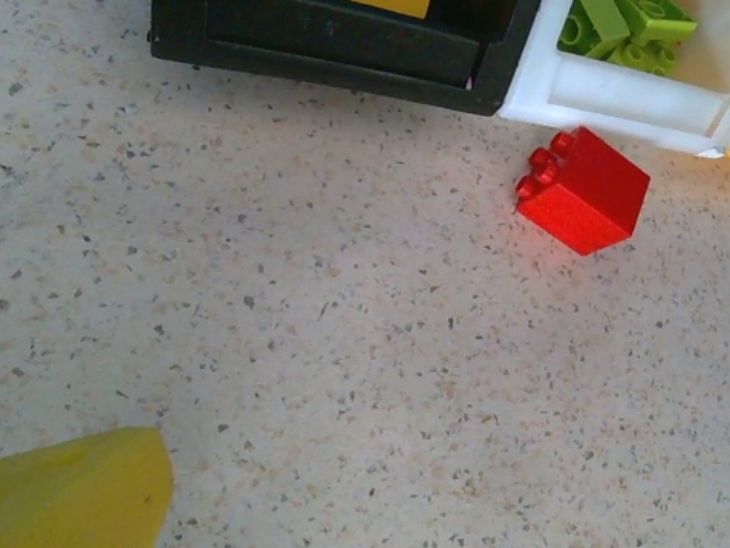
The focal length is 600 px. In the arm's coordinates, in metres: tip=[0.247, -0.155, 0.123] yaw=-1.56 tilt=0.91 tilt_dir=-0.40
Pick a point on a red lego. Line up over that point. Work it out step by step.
Red lego: pixel (583, 190)
Where the gripper would land: (299, 454)
Offset right in the image: about 0.092 m
Offset up in the image: about 0.098 m
Image right, in the arm's axes = (cos(yaw), sin(yaw)) = (cos(-1.56), sin(-1.56)) = (0.011, -1.000)
Image up, in the arm's axes = (-sin(yaw), cos(yaw)) = (1.000, 0.011)
Move = offset right * image right + offset up * image up = 0.092 * (0.011, -1.000) + 0.098 * (1.000, 0.011) = (0.099, -0.091) m
New position = tip + move = (0.247, -0.155) + (0.099, -0.091) = (0.346, -0.246) m
Distance to move = sqrt(0.099^2 + (-0.091)^2) = 0.134 m
Lined up already (within 0.02 m)? 0.134 >= 0.02, so no
